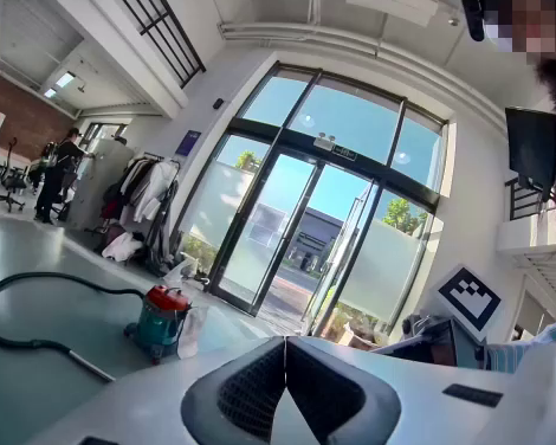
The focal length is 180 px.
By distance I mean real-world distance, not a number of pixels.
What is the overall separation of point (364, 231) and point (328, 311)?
1.172 meters

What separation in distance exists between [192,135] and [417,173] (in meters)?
3.583

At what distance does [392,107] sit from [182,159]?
3.681m

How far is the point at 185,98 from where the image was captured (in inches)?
112.51

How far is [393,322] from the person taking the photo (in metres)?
1.916

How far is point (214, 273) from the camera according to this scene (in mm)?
2394

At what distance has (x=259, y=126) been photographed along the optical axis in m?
2.814

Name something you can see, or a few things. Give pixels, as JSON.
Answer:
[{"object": "wand", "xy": [90, 366]}]

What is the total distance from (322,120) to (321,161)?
2.494 feet

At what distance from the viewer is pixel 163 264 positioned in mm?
2187

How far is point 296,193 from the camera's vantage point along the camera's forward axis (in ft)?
8.397

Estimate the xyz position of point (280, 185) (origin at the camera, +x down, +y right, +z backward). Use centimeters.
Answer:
(-54.8, 4.2, -262.3)

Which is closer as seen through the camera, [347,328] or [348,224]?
[347,328]

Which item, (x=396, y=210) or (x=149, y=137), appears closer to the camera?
(x=396, y=210)

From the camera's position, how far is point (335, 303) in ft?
6.777

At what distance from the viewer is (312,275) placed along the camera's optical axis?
2.592 meters

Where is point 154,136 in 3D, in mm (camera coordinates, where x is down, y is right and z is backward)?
(-1618, -2218, -2802)

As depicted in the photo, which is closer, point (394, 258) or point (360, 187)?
point (394, 258)
